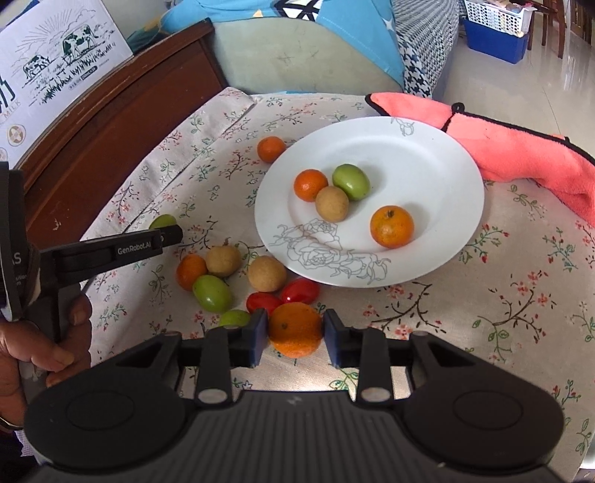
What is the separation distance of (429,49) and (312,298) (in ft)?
2.23

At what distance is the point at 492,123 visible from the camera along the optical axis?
19.9 cm

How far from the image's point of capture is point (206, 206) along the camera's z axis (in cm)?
29.2

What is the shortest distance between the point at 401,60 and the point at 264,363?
39.9 centimetres

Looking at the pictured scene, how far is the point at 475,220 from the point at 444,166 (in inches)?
2.79

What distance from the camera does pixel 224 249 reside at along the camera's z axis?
0.23m

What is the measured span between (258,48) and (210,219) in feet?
1.01

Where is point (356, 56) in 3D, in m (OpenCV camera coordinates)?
(0.087, -0.266, 0.304)

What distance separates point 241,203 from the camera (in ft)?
0.92

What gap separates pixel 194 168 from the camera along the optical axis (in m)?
0.35

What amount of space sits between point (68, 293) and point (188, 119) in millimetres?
334

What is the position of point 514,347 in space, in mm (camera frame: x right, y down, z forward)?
(147, 65, 132)

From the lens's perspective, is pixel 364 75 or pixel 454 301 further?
pixel 364 75

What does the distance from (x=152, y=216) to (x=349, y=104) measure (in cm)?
30.5

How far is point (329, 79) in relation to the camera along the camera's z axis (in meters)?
0.36

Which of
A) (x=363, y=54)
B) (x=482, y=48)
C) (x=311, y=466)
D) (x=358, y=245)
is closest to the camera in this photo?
(x=311, y=466)

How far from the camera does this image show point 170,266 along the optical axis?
0.856 ft

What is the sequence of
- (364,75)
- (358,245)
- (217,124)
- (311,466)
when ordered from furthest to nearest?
1. (217,124)
2. (364,75)
3. (358,245)
4. (311,466)

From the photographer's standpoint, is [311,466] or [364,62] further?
[364,62]

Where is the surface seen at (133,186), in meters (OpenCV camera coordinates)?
(-0.220, -0.088, 0.330)

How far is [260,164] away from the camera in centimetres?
31.3

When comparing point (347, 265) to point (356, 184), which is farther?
point (356, 184)

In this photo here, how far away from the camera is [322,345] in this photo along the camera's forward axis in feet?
0.58
